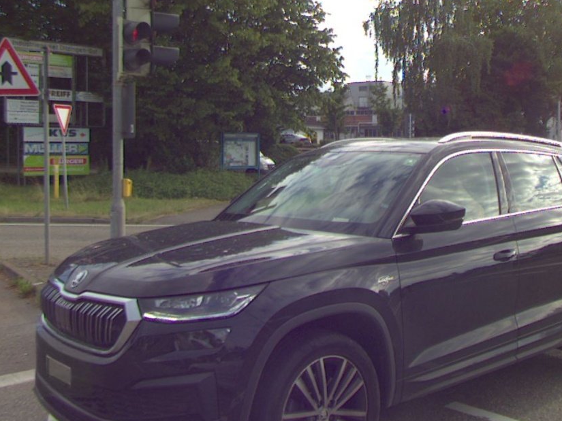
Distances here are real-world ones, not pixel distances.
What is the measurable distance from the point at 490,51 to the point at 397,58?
5967mm

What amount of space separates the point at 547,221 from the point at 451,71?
38316 millimetres

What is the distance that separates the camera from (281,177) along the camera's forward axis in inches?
186

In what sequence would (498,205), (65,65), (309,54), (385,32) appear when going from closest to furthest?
(498,205), (65,65), (309,54), (385,32)

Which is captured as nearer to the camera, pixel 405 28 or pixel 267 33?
pixel 267 33

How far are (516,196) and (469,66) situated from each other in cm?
4272

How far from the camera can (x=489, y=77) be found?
45.2 metres

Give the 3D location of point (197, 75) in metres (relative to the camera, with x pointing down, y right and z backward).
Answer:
(-4.86, -3.08, -25.12)

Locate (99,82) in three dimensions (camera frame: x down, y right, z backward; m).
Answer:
(-4.86, -7.09, -26.73)

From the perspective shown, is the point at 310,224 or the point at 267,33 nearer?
the point at 310,224

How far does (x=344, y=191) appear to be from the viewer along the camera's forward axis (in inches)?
202

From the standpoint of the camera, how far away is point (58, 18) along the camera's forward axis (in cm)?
2573

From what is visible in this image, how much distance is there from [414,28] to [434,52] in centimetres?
197

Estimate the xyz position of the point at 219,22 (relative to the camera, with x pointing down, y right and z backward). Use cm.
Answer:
(-659, -221, -2439)

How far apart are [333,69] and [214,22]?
22.2ft

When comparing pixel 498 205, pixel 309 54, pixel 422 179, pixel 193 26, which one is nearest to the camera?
pixel 422 179

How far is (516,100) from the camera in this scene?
44.7m

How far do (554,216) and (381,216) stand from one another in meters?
1.41

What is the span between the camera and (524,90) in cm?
4475

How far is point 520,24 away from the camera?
149ft

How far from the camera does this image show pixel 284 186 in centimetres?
474

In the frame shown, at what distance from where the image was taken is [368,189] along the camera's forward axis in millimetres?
4873

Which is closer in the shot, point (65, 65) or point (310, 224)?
point (310, 224)
